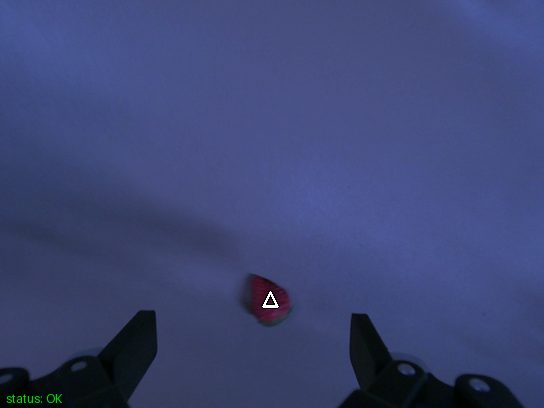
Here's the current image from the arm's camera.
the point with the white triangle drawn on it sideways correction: Right by 0.7 cm.
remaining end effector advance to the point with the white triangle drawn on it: 9.7 cm.
